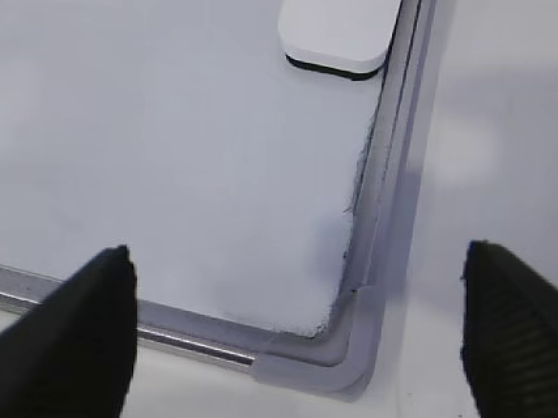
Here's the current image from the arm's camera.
(1) farther from camera: pixel column 37, row 15 or pixel column 7, row 264?
Solution: pixel column 37, row 15
(2) If I'm looking through this camera, how far away is pixel column 132, row 204, in cm? Number only.
Solution: 32.5
(3) camera to pixel column 336, row 174 distance pls
Report lengths in cm. Number only.
Solution: 32.7
